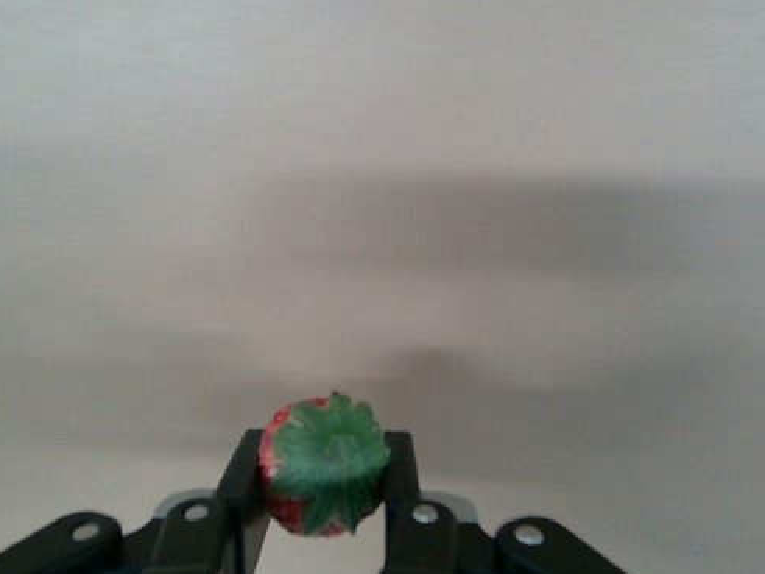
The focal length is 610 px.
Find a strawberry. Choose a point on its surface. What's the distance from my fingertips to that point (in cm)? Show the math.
Where the fingertips would meet: at (330, 467), depth ≈ 16.4 cm
Strawberry: at (323, 448), depth ≈ 13.2 cm
Forward = object depth - fingertip depth = 13.2 - 16.4 = -3.2 cm
Right of the fingertips ≈ 0.1 cm
Down from the fingertips ≈ -1.6 cm
Distance = sqrt(forward^2 + right^2 + down^2) = sqrt((-3.2)^2 + 0.1^2 + (-1.6)^2) = 3.6 cm
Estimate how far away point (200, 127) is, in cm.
19.4
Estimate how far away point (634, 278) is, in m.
0.20
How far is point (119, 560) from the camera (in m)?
0.11
